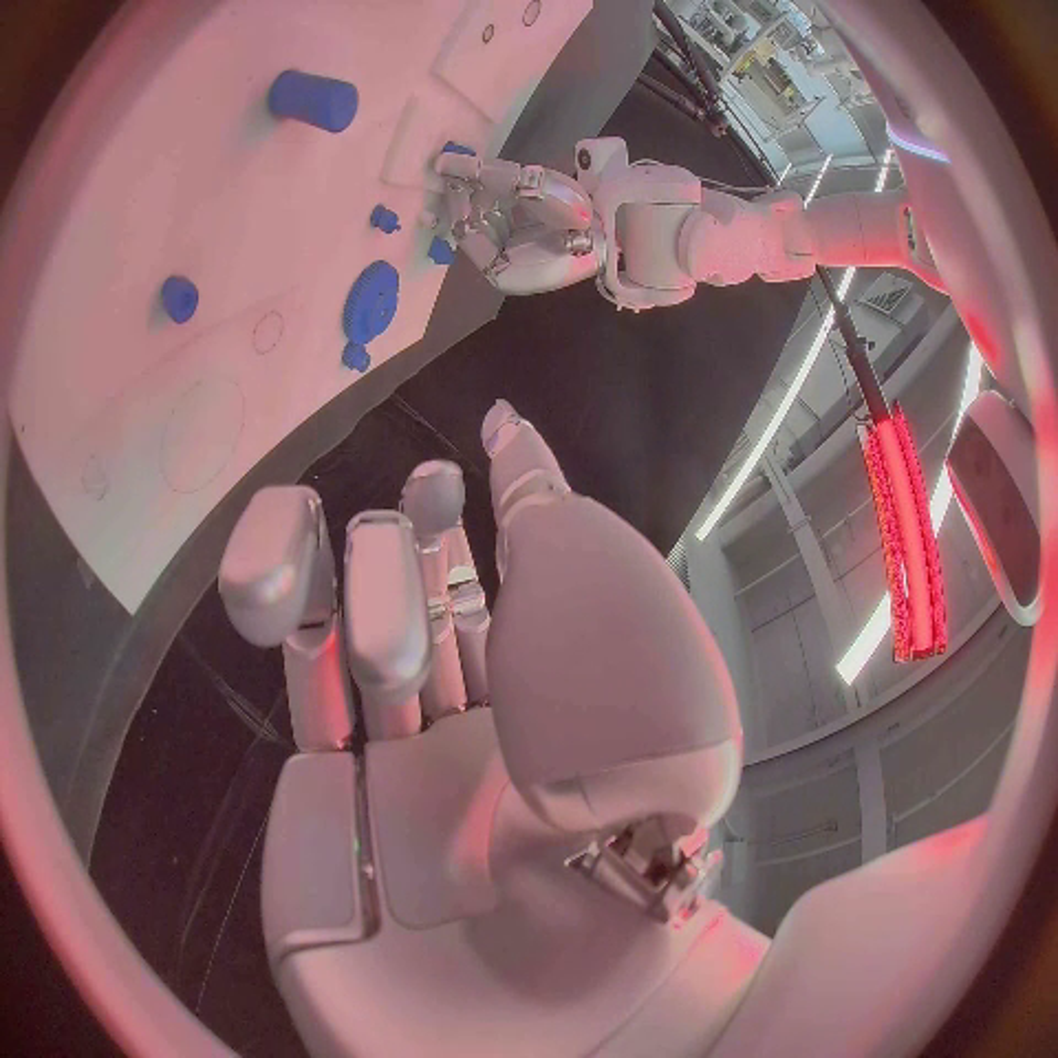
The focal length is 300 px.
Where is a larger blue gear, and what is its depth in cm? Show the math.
Location: (369, 309)
Endpoints: (353, 340), (390, 265)
Size in pixels = √((390 - 353)² + (340 - 265)²) = 84 px
Actual size ≈ 5.9 cm
Depth = focal length × actual size / size in pixels = 300 × 5.9 / 84 = 21.1 cm
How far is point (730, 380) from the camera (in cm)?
99.0
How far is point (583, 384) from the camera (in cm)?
101.2
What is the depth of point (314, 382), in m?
0.204
